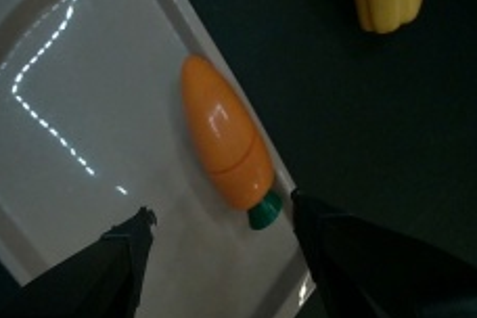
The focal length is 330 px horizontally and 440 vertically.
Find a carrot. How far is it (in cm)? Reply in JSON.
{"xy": [226, 130], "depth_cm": 16.5}
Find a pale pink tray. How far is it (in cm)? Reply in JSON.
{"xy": [74, 84], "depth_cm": 17.8}
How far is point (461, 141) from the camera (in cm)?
21.7
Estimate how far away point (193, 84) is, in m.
0.166
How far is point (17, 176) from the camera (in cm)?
18.0
